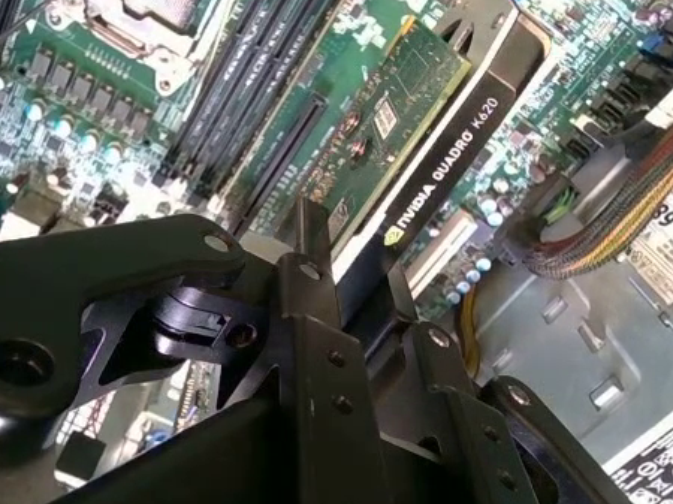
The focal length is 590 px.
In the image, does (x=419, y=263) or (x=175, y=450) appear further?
(x=419, y=263)

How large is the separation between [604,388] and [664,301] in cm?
4.2

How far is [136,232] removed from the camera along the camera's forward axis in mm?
100

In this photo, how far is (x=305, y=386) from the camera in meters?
0.08

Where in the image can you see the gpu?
(437,123)

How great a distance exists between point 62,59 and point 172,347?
228 mm

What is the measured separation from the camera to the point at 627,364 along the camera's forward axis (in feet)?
0.79

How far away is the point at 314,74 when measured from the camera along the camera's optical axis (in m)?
0.29

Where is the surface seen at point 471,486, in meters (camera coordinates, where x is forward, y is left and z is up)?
(0.081, -0.019, -0.033)

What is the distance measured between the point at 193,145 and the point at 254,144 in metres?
0.03

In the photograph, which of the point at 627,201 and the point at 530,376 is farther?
the point at 530,376

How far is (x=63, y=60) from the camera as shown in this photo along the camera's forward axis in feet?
0.92

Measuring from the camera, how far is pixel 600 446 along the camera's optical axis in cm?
23.1

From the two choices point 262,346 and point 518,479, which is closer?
point 518,479

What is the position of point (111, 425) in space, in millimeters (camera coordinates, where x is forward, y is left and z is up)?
(259, 101, -78)

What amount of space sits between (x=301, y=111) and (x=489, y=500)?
0.25 m

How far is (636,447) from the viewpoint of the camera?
0.22 metres

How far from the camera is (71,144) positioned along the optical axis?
30.1 centimetres
